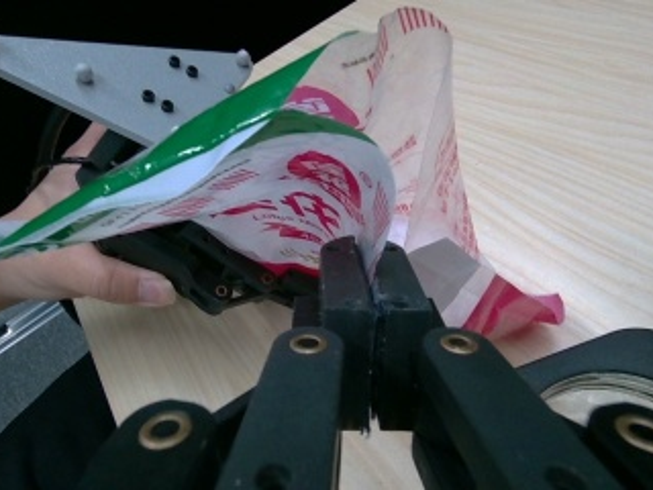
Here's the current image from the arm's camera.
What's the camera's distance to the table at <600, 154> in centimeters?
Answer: 28.4
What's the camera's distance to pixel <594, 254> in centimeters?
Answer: 24.3
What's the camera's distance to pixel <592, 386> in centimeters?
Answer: 13.1
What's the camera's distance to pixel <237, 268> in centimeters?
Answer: 19.6
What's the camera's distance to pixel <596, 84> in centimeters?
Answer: 32.5
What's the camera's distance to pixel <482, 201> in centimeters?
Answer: 28.6
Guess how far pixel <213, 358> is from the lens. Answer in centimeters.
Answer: 26.5
